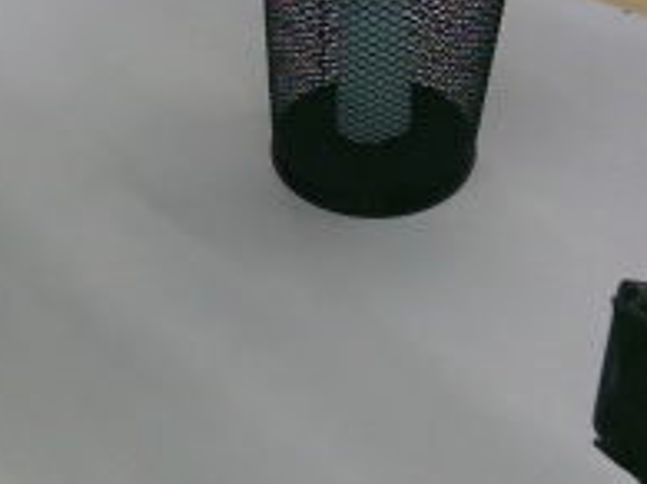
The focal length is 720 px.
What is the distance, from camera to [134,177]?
0.30m

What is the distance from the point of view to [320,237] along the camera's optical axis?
0.28 metres

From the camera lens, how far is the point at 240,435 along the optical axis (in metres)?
0.22

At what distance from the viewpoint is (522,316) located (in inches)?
9.94

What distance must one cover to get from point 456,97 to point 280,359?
0.11 meters

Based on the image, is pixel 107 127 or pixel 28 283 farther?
pixel 107 127

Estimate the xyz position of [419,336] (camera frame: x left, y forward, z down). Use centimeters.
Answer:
(-3.0, 24.6, 3.1)

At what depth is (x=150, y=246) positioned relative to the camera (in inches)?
10.70

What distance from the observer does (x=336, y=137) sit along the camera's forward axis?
26.0 cm

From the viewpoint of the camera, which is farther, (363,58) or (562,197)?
(562,197)

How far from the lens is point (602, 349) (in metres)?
0.24

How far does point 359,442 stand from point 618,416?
0.14 m

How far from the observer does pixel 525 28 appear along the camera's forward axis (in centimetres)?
36.8

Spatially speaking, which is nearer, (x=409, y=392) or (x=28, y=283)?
(x=409, y=392)

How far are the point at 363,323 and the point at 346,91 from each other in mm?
78

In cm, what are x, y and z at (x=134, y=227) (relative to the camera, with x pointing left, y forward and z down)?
(7.5, 27.9, -0.6)

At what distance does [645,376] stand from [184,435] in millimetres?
160
